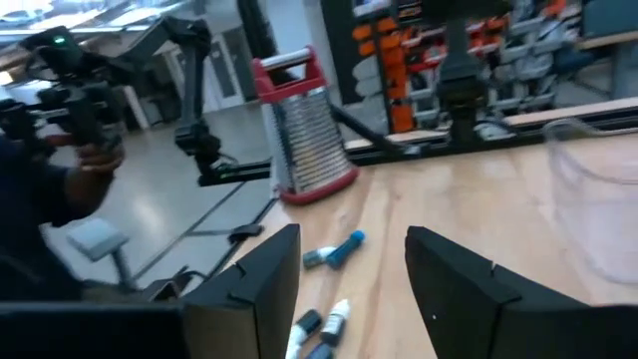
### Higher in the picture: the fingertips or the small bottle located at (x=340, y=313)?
The fingertips.

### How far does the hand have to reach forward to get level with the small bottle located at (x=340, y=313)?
15.5 cm forward.

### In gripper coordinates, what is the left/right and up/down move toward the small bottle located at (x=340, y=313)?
0.8 cm right / 17.8 cm down.

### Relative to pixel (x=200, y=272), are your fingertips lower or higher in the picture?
Higher.

